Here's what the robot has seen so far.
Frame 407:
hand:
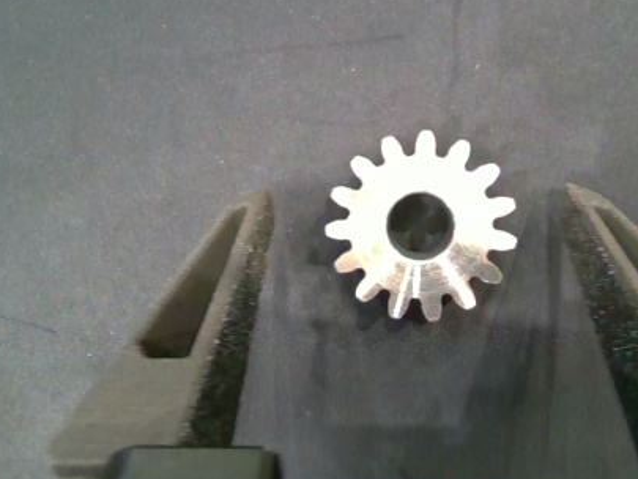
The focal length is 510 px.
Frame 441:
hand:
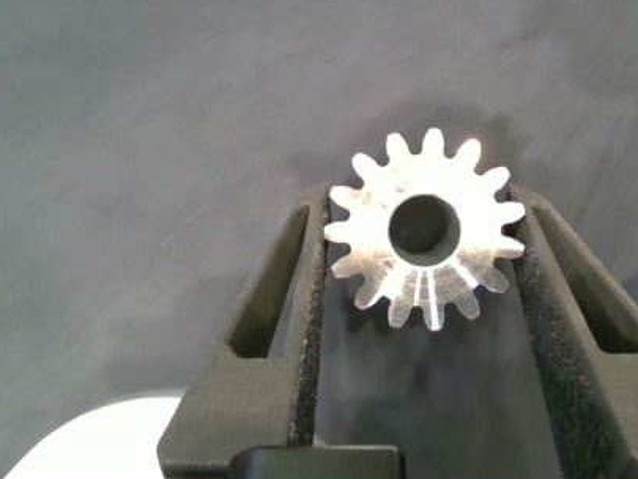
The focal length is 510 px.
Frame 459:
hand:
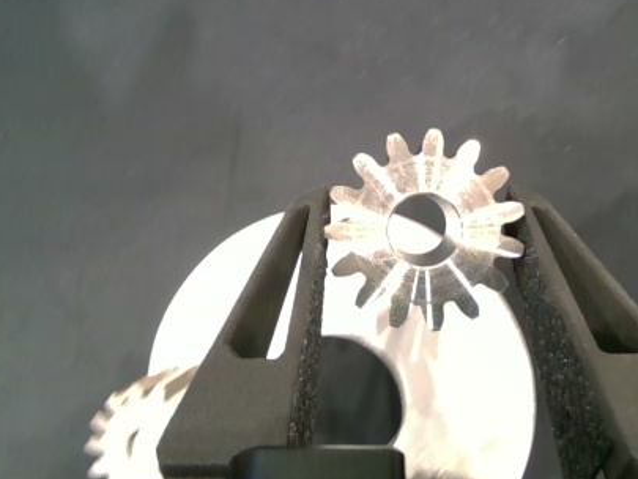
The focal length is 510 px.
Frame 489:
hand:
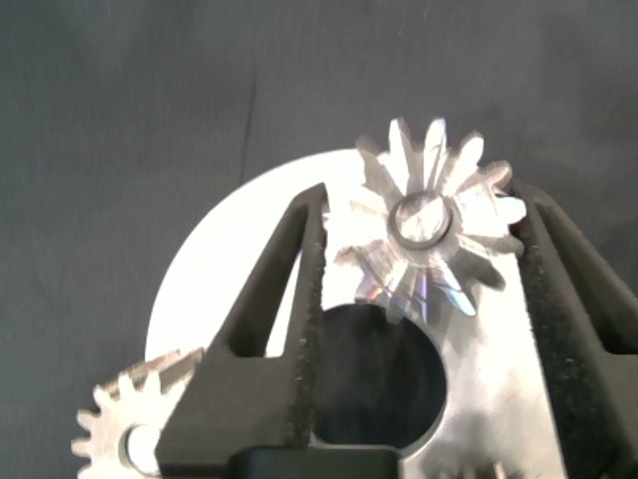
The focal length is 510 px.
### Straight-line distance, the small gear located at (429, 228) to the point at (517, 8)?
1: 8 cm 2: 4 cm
1

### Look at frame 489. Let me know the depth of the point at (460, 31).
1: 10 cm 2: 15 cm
2

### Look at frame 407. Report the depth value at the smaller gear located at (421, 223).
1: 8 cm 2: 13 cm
2

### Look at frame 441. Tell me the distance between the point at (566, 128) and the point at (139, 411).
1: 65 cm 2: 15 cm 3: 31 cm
2

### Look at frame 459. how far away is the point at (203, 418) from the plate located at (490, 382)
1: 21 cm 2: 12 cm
2

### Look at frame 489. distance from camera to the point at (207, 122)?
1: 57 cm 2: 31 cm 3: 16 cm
3

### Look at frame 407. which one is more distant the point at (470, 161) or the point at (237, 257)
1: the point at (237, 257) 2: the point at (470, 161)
2

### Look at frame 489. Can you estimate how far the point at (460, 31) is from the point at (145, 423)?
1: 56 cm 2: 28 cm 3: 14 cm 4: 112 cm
3

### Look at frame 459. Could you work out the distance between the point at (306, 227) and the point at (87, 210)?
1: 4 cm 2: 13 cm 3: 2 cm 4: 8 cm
2

